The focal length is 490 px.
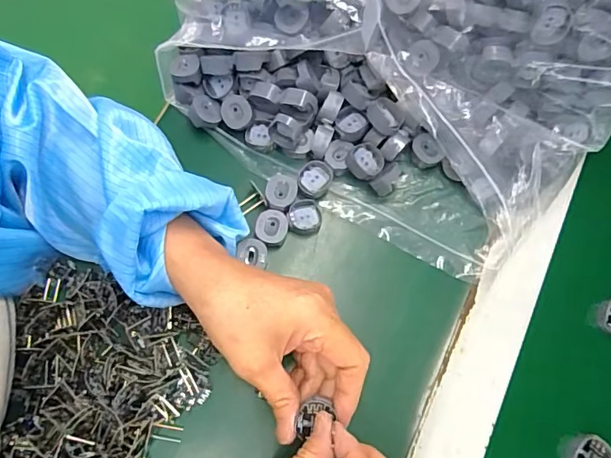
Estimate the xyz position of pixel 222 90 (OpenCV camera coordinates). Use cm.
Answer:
(-7.2, -12.0, 41.5)

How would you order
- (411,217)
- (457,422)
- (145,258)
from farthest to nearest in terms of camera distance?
(411,217), (457,422), (145,258)

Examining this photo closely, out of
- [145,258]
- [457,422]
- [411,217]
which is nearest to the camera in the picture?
[145,258]

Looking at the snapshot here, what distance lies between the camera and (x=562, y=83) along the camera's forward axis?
0.377m

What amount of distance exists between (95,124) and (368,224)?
0.729 feet

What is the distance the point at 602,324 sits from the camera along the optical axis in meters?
0.395

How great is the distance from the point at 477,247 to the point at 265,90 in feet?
0.690

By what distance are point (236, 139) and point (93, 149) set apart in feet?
0.393

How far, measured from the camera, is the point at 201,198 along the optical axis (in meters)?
0.318

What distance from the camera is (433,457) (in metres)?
0.351

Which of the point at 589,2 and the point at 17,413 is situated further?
the point at 589,2

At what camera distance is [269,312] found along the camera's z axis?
289 mm

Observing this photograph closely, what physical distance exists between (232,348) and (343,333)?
2.64 inches

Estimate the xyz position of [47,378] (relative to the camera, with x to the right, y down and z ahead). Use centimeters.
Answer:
(-18.9, 11.0, 34.4)

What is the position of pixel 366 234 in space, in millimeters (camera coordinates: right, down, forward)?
(49, 4, 396)

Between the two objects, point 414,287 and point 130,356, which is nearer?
point 130,356

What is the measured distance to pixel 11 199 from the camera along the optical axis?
33.3 centimetres

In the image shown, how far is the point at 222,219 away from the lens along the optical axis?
0.357 metres

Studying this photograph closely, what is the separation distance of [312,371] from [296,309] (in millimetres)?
60

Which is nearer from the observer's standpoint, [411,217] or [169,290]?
[169,290]

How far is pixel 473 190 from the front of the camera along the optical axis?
40.7 cm

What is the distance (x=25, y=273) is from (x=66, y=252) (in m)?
0.034

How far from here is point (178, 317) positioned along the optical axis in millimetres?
351
